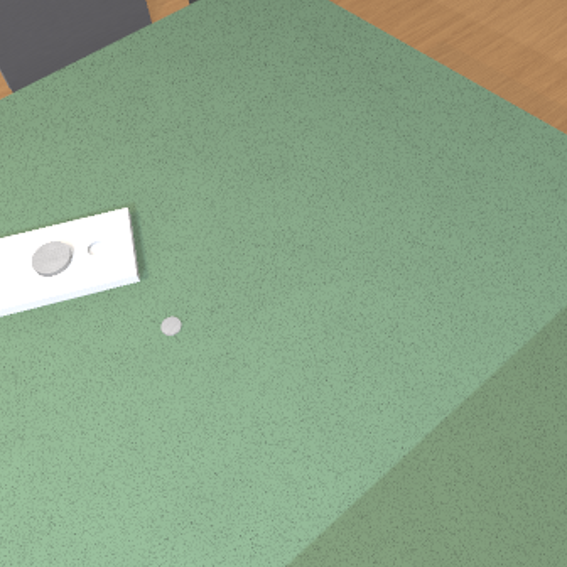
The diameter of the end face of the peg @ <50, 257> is 1.9 in.
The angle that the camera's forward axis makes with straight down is 32 deg.
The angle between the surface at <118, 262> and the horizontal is 0 deg.
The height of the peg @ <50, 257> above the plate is 0.3 in.
